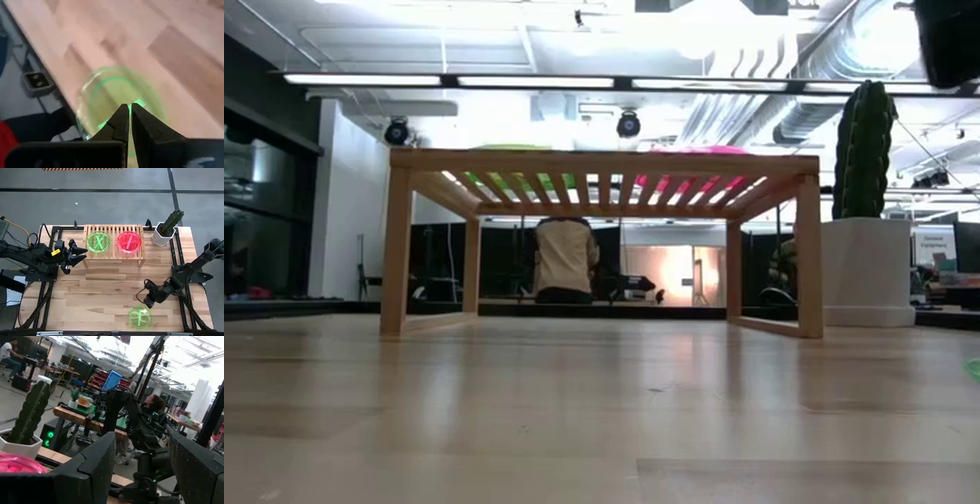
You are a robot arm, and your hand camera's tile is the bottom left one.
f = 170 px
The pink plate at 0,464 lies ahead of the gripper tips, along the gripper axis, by 21cm.
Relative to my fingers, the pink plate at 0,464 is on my left.
